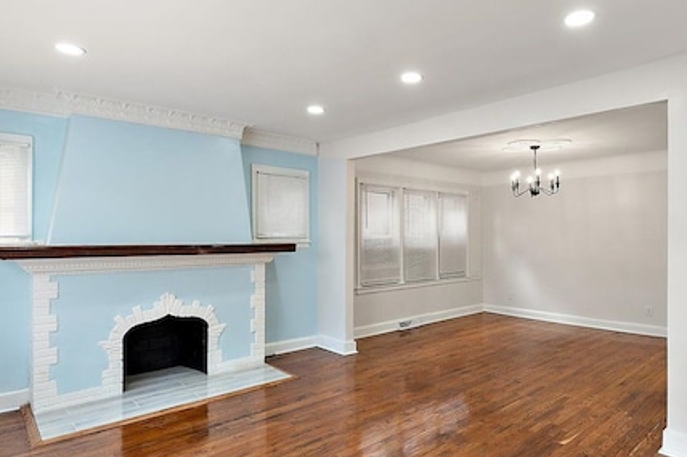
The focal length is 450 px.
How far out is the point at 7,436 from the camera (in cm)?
347

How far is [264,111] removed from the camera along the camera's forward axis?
4390 mm

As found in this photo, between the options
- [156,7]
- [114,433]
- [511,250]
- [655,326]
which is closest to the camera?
[156,7]

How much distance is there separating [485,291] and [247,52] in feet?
21.2

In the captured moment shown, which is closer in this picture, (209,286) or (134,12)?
(134,12)

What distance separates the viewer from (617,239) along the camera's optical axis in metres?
6.23

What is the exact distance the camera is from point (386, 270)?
6.60m

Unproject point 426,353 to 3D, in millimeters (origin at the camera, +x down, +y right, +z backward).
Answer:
(1514, 1023, -5350)

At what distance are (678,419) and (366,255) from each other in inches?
165

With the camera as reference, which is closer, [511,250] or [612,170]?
[612,170]

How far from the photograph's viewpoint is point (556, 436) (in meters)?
3.02

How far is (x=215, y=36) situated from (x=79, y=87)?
1.73 m

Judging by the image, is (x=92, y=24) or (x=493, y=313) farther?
(x=493, y=313)

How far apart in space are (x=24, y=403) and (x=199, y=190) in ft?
7.62

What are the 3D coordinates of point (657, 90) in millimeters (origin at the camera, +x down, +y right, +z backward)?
(-907, 2071, -2793)

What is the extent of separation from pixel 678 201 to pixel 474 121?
179 centimetres

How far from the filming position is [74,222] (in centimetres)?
407

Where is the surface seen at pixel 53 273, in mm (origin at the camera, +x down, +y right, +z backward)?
(367, -2302, -3887)

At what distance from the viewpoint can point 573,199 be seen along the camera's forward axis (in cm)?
674

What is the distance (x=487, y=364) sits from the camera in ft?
15.7

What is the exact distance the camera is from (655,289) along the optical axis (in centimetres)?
583

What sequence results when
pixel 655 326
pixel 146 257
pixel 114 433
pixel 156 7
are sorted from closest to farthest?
pixel 156 7 < pixel 114 433 < pixel 146 257 < pixel 655 326

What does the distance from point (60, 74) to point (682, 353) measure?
4.69 metres
